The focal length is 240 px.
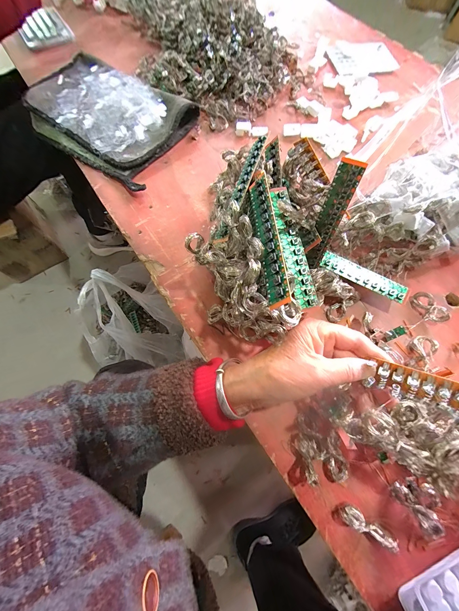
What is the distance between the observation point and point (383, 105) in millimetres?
457

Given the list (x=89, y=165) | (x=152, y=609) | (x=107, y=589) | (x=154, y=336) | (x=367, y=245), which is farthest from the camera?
(x=154, y=336)

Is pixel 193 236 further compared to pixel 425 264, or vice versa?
pixel 425 264

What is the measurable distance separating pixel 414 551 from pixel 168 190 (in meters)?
0.508

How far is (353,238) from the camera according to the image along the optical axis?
30.7 cm

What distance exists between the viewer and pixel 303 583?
0.380 metres

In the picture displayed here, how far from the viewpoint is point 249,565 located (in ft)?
1.677

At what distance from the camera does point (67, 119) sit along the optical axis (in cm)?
42.4

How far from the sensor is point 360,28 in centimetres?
59.1

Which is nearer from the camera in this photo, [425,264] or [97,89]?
[425,264]

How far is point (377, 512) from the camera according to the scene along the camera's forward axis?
22.8 cm

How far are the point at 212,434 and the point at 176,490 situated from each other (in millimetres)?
607

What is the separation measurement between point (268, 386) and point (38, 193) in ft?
4.860

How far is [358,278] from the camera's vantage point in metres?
0.292

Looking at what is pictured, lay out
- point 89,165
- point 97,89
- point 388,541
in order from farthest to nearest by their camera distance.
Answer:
1. point 97,89
2. point 89,165
3. point 388,541

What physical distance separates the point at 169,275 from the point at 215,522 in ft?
2.326

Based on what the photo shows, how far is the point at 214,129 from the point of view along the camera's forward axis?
429 mm

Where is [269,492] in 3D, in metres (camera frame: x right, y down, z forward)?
(0.112, 0.518, 0.669)

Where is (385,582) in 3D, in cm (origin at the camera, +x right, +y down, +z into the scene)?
(13.6, 24.3, 21.1)

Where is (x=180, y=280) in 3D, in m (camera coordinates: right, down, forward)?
(-0.064, -0.033, 0.314)

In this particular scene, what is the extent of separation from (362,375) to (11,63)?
98.0cm

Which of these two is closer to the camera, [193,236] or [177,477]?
[193,236]

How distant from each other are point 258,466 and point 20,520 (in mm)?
672
